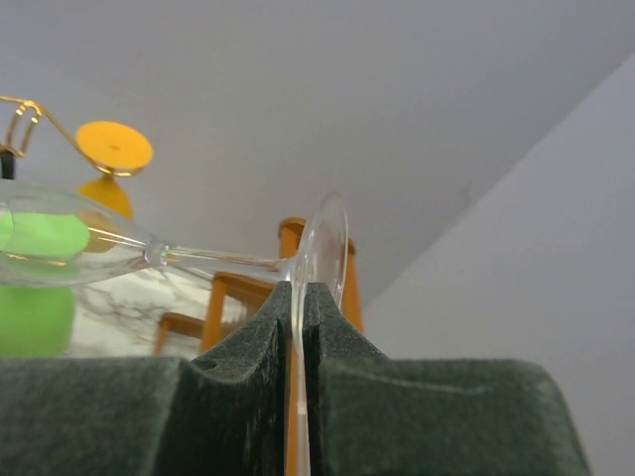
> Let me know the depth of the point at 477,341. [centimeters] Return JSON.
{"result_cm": 51.7}
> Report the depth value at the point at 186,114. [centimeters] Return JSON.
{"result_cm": 56.5}
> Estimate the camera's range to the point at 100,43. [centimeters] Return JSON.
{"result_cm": 51.0}
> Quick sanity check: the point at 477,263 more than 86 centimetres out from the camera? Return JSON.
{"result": false}
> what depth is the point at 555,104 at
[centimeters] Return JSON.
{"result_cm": 52.5}
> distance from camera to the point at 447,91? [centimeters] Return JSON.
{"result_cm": 52.3}
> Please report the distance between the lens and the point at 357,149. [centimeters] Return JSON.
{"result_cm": 58.6}
